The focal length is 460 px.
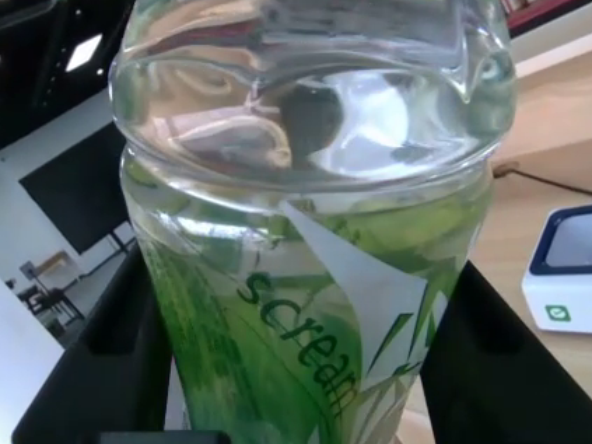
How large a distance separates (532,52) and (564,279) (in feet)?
1.074

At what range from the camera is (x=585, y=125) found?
2.343ft

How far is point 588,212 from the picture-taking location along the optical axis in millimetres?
464

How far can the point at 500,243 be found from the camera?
62.2 cm

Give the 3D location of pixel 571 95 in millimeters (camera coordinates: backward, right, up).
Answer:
(-702, 394, 181)

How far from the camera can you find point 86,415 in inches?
2.62

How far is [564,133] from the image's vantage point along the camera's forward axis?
2.428ft

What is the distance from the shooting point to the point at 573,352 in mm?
424

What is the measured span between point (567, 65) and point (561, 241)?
1.141 ft

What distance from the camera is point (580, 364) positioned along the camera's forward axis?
0.411m

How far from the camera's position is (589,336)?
16.81 inches

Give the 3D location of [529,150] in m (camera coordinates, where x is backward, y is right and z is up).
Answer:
(-0.793, 0.381, 0.117)

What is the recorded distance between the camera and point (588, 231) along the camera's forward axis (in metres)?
0.446

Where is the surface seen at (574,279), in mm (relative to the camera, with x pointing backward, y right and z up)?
(-413, 236, -49)
